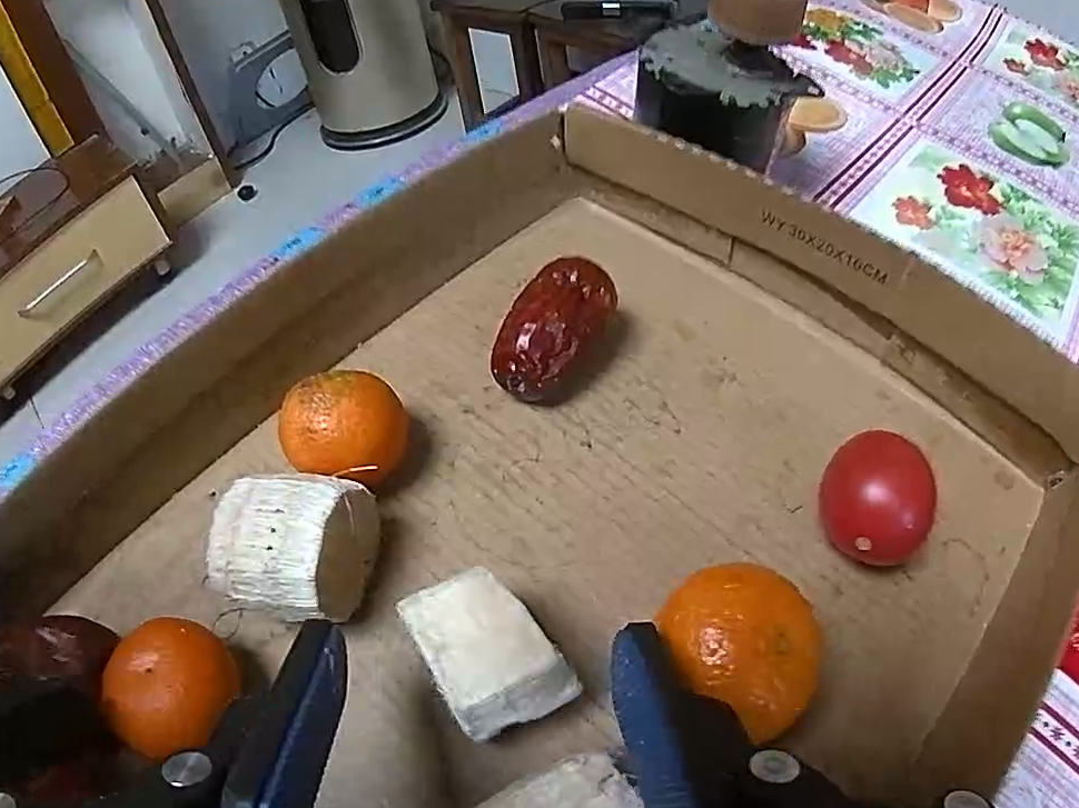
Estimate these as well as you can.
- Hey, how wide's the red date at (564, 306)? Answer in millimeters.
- Somewhere near 23 mm.
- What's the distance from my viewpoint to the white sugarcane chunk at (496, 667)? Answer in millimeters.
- Roughly 121 mm from the viewpoint.
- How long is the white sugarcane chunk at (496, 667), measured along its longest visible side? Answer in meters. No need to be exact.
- 0.03 m.
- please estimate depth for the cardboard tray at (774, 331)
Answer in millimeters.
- About 191 mm.
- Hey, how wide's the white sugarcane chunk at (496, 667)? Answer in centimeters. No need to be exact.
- The white sugarcane chunk at (496, 667): about 2 cm.
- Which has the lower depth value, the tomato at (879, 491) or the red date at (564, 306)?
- The nearer one is the tomato.
